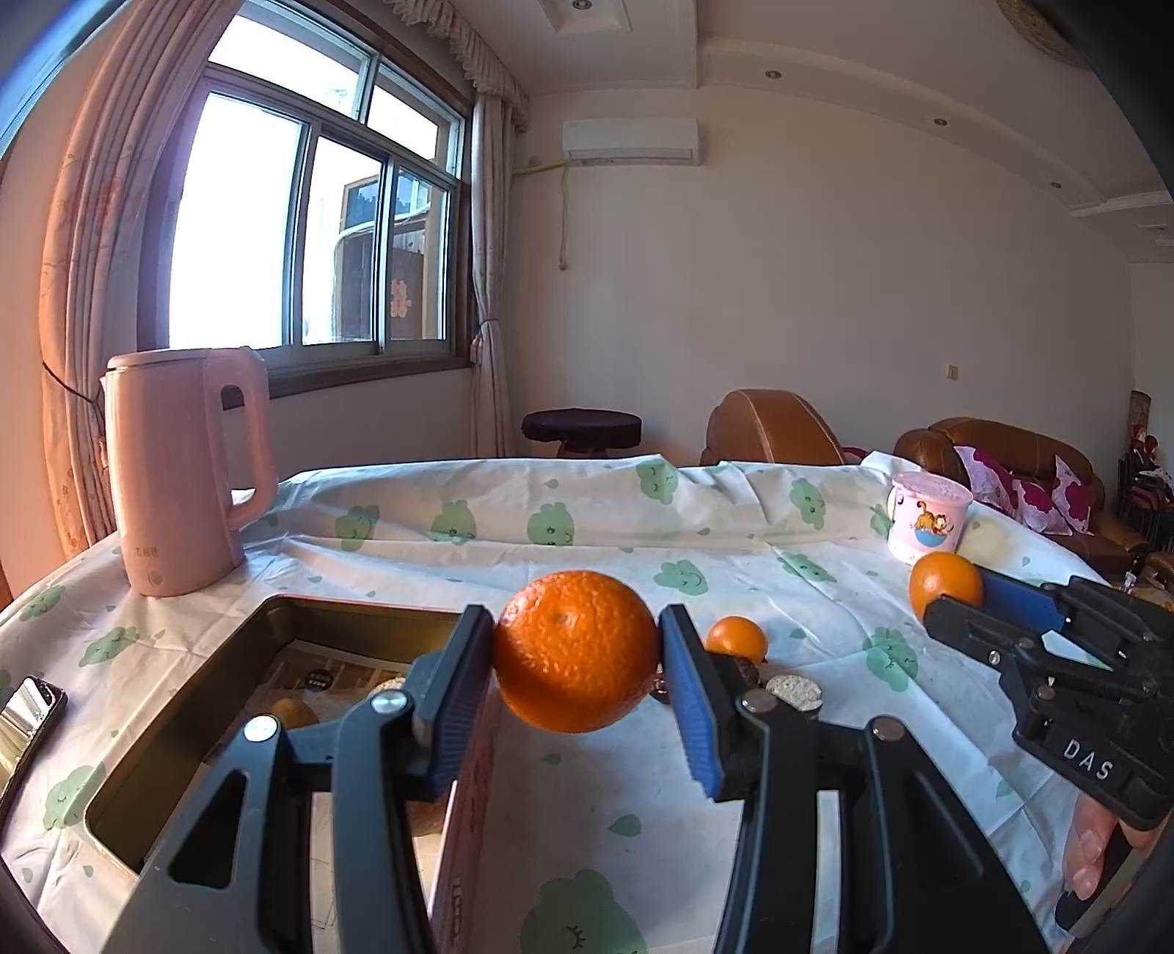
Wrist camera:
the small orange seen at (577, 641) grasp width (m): 0.042
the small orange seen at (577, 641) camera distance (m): 0.104
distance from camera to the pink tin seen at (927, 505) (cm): 35.3
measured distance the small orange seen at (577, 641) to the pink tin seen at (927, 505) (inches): 17.2
